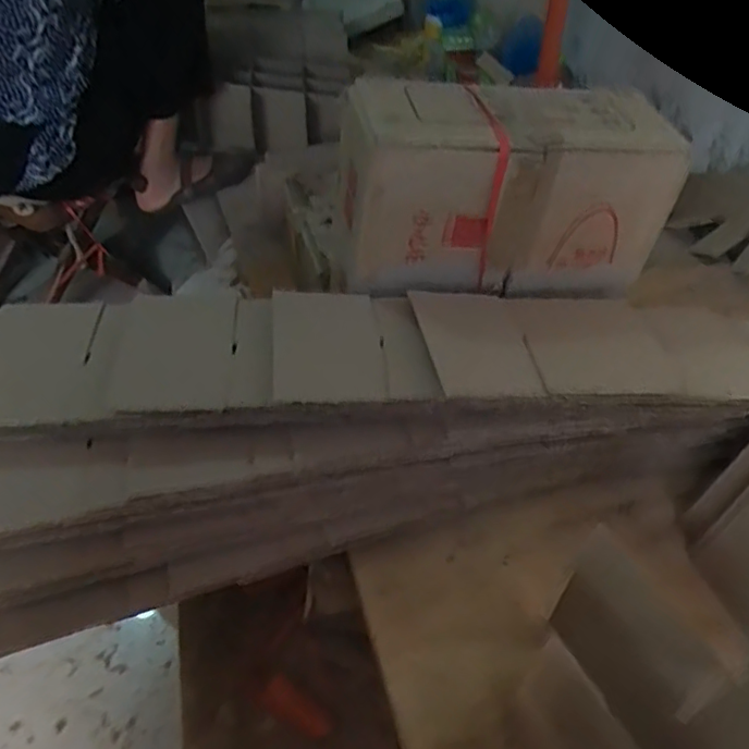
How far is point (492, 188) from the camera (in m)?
0.517
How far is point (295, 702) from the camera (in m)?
0.546
